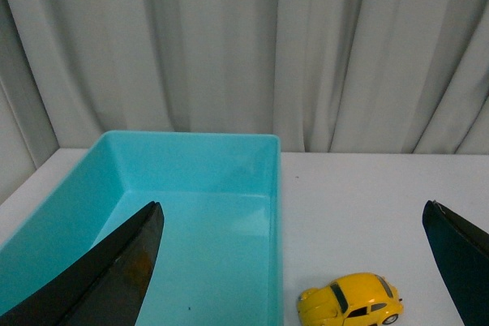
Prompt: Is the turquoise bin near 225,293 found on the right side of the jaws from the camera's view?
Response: nope

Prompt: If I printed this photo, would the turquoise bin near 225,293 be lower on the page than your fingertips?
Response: Yep.

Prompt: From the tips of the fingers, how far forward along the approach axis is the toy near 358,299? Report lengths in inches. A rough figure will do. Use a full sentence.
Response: For the fingertips to be even with the toy near 358,299, the arm must advance 4 inches.

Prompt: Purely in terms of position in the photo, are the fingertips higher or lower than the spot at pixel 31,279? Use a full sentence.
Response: In the photo, the fingertips appear higher than the spot at pixel 31,279.

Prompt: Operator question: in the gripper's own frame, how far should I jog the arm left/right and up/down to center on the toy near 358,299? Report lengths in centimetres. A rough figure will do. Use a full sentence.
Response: It's 8 centimetres right and 21 centimetres down in the gripper's frame.

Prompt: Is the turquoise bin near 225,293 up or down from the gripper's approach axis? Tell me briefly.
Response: Move down.

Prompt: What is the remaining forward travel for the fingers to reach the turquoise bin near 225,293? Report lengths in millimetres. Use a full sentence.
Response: In the gripper's forward direction, the gap from the tips to the turquoise bin near 225,293 measures 139 millimetres.

